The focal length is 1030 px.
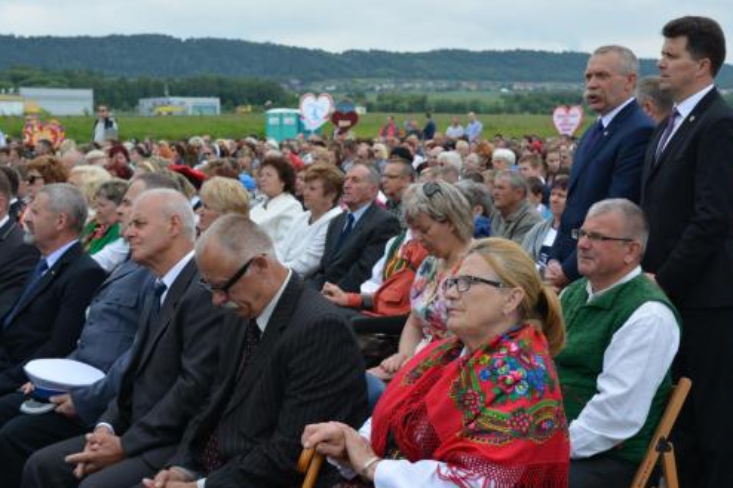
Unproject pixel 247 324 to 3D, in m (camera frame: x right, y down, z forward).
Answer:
(-0.49, 0.33, 4.26)

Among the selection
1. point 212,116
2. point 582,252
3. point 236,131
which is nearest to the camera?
point 582,252

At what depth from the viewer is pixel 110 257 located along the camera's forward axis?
728cm

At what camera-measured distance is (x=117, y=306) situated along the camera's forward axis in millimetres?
5533

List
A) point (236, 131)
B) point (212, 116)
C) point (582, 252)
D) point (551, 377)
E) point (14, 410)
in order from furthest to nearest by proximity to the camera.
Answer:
point (212, 116) > point (236, 131) > point (14, 410) > point (582, 252) > point (551, 377)

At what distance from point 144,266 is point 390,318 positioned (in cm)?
160

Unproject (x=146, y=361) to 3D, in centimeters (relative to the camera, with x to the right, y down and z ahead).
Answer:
(-104, 56, 489)

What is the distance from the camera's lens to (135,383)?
4.92m

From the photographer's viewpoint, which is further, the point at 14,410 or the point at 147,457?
the point at 14,410

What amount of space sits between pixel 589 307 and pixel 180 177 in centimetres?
424

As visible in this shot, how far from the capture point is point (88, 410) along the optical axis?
517 centimetres

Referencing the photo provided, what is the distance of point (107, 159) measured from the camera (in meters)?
13.7

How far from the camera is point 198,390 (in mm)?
4535

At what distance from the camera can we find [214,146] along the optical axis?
70.4 feet

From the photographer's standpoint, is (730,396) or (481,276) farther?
(730,396)

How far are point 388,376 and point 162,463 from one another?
1.45 meters

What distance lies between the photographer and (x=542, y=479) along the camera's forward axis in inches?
123

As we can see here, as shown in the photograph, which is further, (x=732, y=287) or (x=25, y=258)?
(x=25, y=258)

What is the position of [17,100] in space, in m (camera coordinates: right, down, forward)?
(-22.14, -9.12, 64.90)

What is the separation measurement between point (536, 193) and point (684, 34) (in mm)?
5082

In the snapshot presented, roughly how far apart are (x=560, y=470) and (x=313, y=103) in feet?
86.2

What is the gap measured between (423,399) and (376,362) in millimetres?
2971

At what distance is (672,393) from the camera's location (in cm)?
405
